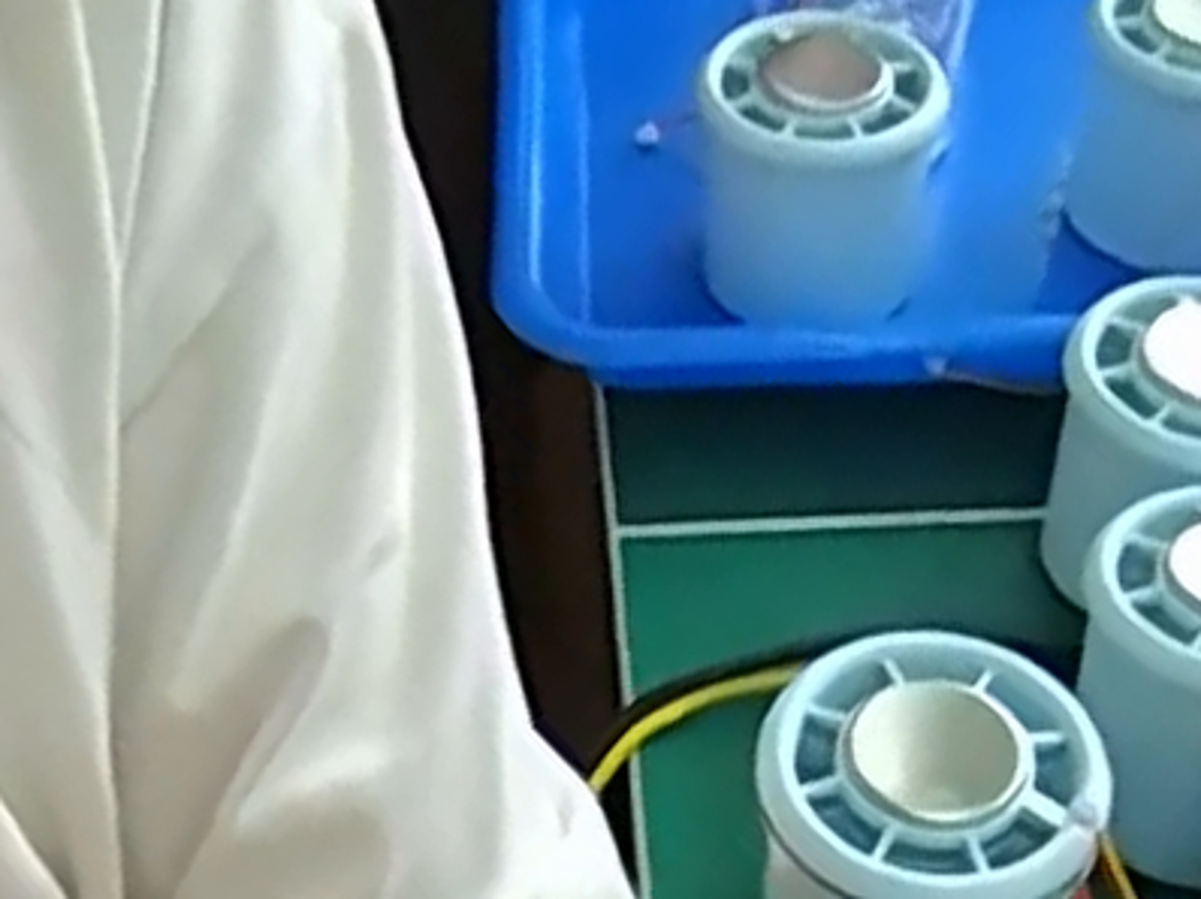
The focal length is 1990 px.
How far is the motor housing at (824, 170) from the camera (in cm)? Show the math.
Opposite edges: (824, 10), (824, 330)
Real size ≈ 7.4 cm
Apparent size = 330 − 10 = 320 px
Depth = focal length × real size / apparent size = 1990 × 7.4 / 320 = 46.0 cm
